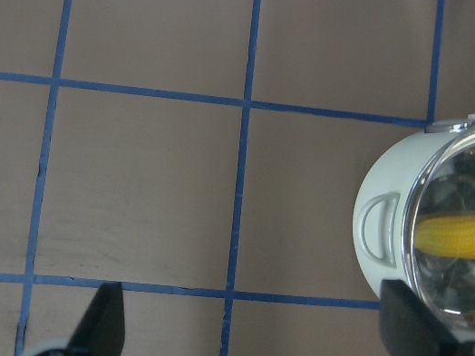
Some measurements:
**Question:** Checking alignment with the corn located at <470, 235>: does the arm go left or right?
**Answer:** Right.

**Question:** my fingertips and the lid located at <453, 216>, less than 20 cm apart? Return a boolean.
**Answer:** False

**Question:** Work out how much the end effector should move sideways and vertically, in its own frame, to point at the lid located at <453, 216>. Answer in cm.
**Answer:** Right 25 cm and down 6 cm.

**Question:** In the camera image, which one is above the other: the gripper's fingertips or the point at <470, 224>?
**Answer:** The point at <470, 224>.

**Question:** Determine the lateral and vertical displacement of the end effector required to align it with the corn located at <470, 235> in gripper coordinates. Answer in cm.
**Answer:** Right 26 cm and down 7 cm.

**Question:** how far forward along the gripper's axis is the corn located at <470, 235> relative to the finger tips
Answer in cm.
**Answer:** 28 cm.

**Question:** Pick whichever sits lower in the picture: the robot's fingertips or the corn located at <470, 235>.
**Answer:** The robot's fingertips.

